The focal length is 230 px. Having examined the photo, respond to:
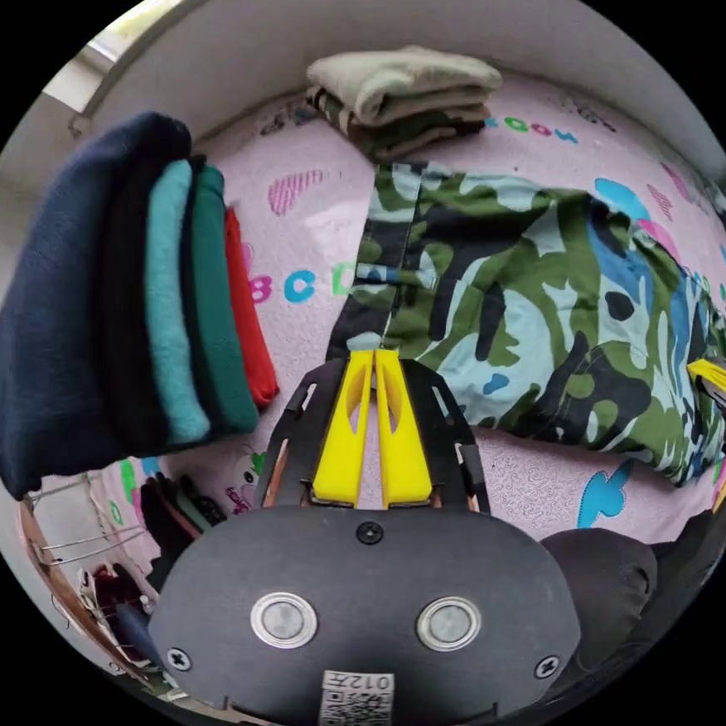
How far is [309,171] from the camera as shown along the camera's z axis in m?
0.295

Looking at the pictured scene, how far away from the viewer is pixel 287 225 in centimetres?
29.2

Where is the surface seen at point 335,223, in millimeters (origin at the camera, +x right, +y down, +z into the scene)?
(-37, -184, 274)

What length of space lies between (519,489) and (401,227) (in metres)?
0.310

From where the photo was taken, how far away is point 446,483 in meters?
0.063

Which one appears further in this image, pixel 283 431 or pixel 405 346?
pixel 405 346

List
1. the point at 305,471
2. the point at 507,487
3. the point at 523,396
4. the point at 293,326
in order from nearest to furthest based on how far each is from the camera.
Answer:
1. the point at 305,471
2. the point at 523,396
3. the point at 507,487
4. the point at 293,326

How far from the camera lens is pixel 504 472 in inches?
8.10

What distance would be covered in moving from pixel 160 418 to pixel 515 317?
12.86 inches

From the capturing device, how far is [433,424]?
82 millimetres

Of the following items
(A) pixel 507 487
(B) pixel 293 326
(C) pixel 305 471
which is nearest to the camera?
(C) pixel 305 471

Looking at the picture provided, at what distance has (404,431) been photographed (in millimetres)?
80

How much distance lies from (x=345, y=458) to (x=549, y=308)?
0.242m

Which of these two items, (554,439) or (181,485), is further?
(181,485)

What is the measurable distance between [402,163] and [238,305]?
0.264 metres

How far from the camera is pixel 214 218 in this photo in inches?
8.96

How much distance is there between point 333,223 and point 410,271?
14.3 cm

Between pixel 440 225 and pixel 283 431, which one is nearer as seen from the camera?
pixel 283 431

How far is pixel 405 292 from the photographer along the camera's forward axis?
0.212 metres

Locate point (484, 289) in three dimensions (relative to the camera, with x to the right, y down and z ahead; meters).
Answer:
(0.118, -0.070, 0.201)

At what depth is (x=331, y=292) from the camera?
26.7 cm

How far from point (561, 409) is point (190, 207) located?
44.9 centimetres

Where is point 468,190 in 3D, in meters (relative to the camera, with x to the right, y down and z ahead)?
(0.117, -0.189, 0.197)
